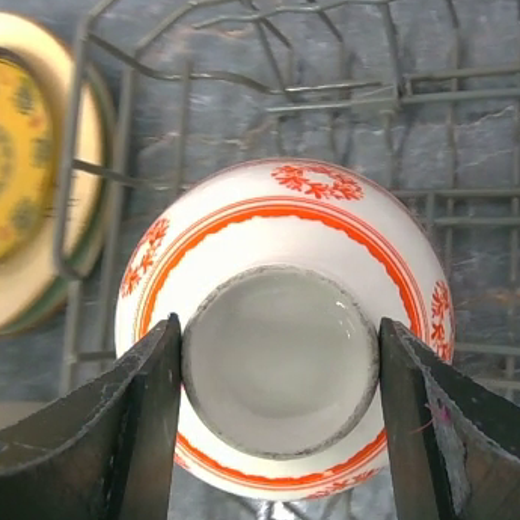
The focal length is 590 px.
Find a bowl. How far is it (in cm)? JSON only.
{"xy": [282, 260], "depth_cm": 14.8}
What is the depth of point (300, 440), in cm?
13.7
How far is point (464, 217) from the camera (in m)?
0.272
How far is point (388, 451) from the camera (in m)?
0.143
